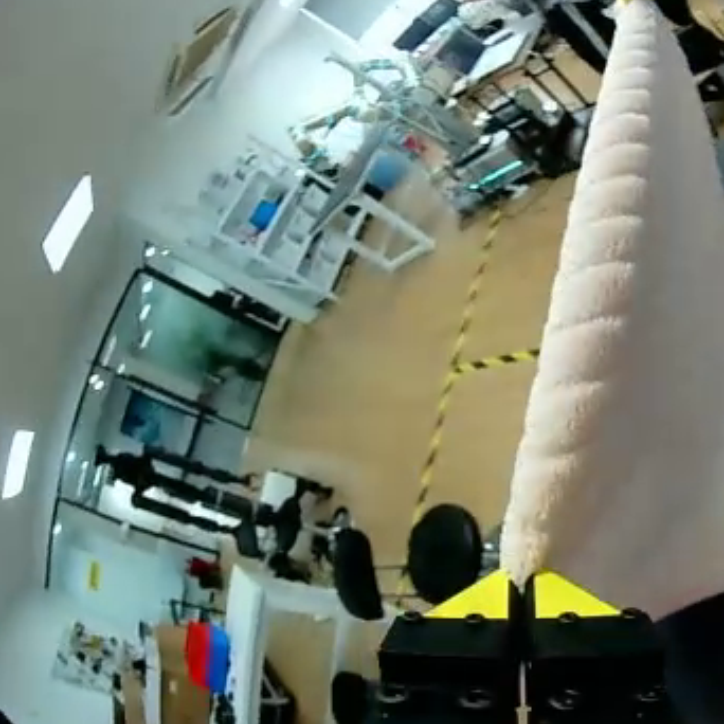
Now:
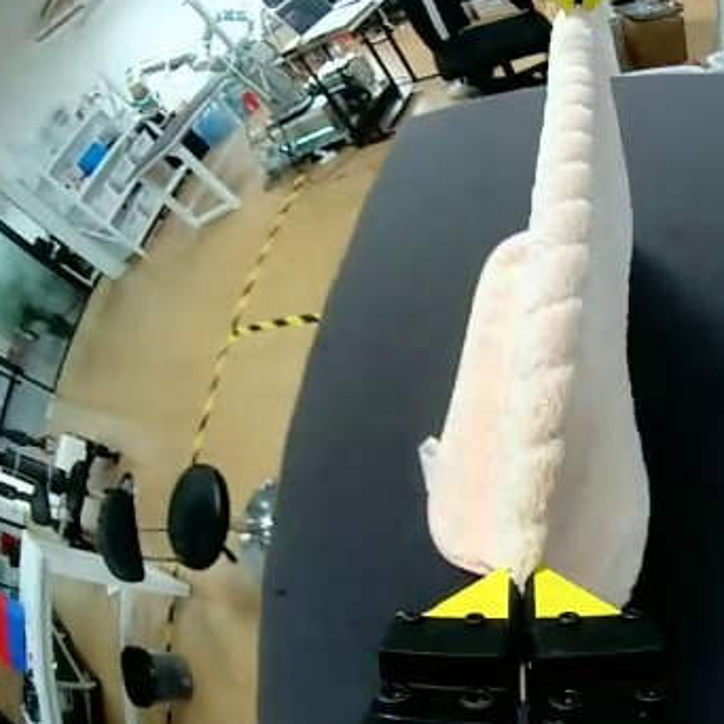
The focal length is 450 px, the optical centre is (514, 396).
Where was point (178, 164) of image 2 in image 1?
[356, 211]
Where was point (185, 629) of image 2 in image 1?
hidden
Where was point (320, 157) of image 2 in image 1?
[512, 192]
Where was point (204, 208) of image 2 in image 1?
[396, 251]
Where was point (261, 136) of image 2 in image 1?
[440, 177]
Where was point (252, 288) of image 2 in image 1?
[469, 326]
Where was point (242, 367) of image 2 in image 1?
[469, 403]
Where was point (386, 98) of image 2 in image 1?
[566, 127]
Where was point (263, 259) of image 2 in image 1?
[475, 296]
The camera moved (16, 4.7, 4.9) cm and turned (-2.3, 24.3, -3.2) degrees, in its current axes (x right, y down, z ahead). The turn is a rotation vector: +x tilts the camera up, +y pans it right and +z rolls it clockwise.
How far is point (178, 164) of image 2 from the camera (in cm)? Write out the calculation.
Same point in image 1: (356, 211)
Lens distortion: too large to triangulate
Estimated depth ≈ 267.8 cm
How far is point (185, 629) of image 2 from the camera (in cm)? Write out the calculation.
Same point in image 1: hidden, so can't triangulate
Estimated depth ≈ 119.6 cm
